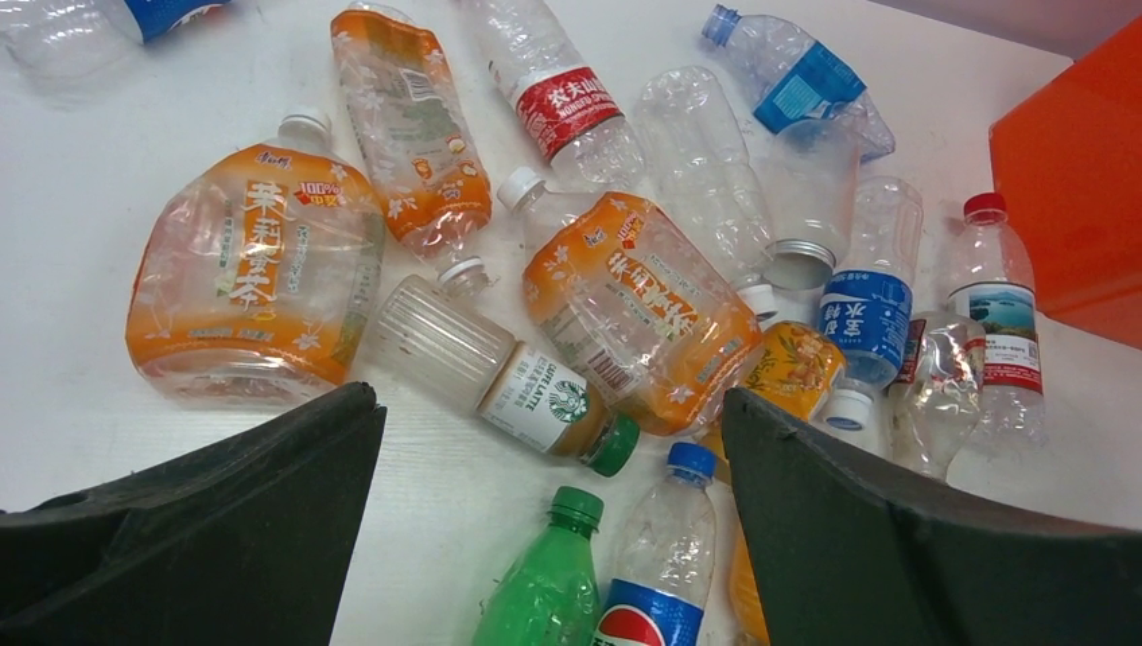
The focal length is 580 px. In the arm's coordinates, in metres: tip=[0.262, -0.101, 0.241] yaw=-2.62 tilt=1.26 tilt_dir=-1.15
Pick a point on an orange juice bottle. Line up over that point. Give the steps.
Orange juice bottle: pixel (418, 148)
Spot straight below the gripper: (444, 484)
Error right in the picture: about -0.040 m
Error up in the picture: about 0.205 m
Picture right, in the arm's axes = (cos(yaw), sin(yaw)) = (cos(-2.62), sin(-2.62)) = (-0.867, -0.498)
Picture up, in the arm's axes = (-sin(yaw), cos(yaw)) = (0.498, -0.867)
Move = error right * picture right + error up * picture up = -0.040 * (-0.867, -0.498) + 0.205 * (0.498, -0.867) = (0.137, -0.158) m
Goal = tip + move = (0.262, -0.101) + (0.137, -0.158) = (0.399, -0.259) m
Length of the move = sqrt(0.137^2 + (-0.158)^2) = 0.209 m
Already lined up (within 0.02 m)? 0.209 >= 0.02, so no
